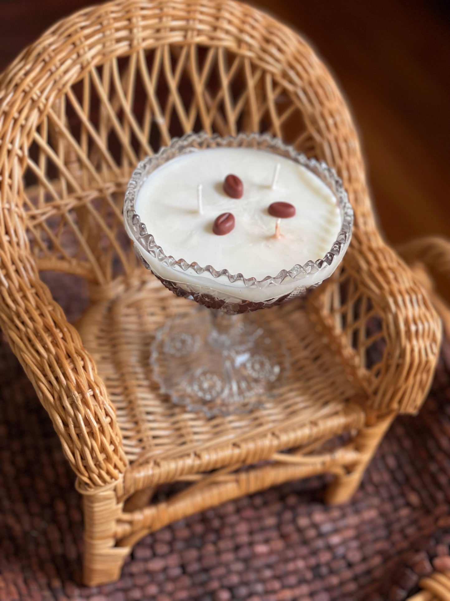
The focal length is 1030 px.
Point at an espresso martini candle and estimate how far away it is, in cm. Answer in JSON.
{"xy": [237, 217], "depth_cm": 53.5}
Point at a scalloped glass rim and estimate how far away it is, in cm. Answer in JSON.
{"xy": [237, 142], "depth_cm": 58.0}
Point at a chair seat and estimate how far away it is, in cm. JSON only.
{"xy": [193, 431], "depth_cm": 59.4}
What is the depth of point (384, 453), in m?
0.722
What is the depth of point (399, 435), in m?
0.729
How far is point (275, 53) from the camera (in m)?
0.621
